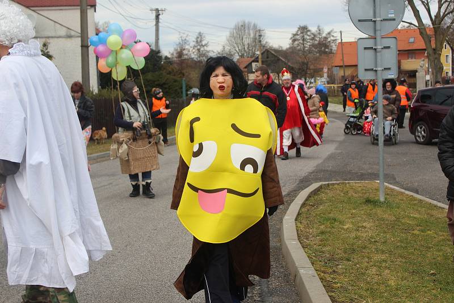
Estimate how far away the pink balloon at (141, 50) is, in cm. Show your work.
Edges: (131, 49), (150, 49)
Real size ≈ 35.1 cm
Apparent size = 150 - 131 = 19 px
Focal length ≈ 600 px
Distance = focal length · real size / apparent size = 600 · 35.1 / 19 = 1108.4 cm
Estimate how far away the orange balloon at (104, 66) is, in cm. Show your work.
Edges: (104, 58), (104, 72)
Real size ≈ 26.8 cm
Apparent size = 72 - 58 = 14 px
Distance = focal length · real size / apparent size = 600 · 26.8 / 14 = 1148.6 cm
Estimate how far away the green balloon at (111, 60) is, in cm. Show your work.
Edges: (111, 51), (111, 68)
Real size ≈ 29.7 cm
Apparent size = 68 - 51 = 17 px
Distance = focal length · real size / apparent size = 600 · 29.7 / 17 = 1048.2 cm
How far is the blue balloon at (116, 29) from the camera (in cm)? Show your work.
Edges: (106, 30), (123, 30)
Real size ≈ 28.5 cm
Apparent size = 123 - 106 = 17 px
Distance = focal length · real size / apparent size = 600 · 28.5 / 17 = 1005.9 cm
